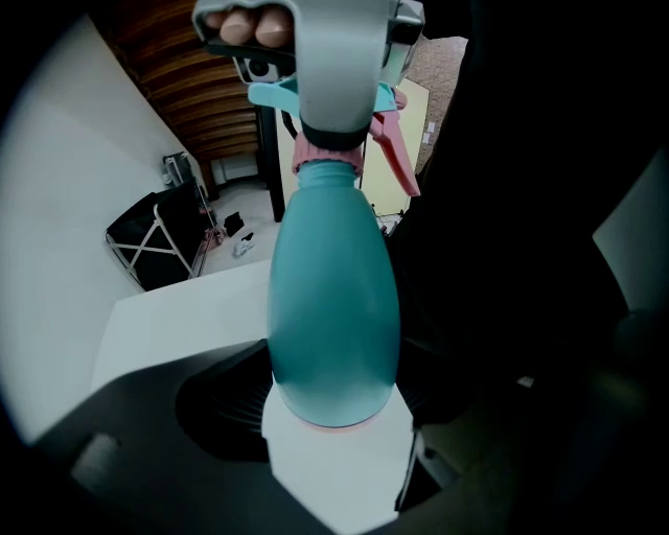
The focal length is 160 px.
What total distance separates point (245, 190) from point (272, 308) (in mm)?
3732

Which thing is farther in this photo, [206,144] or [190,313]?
[206,144]

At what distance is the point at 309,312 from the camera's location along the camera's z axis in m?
0.05

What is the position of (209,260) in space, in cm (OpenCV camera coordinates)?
(-130.0, -1.7, 140.5)

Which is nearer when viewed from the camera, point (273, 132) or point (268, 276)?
point (268, 276)

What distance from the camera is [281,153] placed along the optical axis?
1.22 metres

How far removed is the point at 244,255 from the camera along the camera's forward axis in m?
1.50

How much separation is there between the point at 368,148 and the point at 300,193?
5.990 ft

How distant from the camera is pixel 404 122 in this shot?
127.0 centimetres

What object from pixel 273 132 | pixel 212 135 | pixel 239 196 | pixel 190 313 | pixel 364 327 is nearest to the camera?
pixel 364 327

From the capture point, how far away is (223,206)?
93.23 inches

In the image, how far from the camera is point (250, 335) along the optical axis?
0.21 metres

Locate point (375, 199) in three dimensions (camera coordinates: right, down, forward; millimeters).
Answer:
(548, -827, 1935)

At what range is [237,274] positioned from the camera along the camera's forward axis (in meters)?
0.31

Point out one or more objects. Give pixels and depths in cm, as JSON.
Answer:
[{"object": "bottle", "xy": [335, 304], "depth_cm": 5.2}, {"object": "pink collar", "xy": [324, 154], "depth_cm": 6.1}]

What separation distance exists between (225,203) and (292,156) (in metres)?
1.99

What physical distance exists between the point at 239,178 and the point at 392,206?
11.988ft

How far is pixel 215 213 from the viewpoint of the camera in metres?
2.17
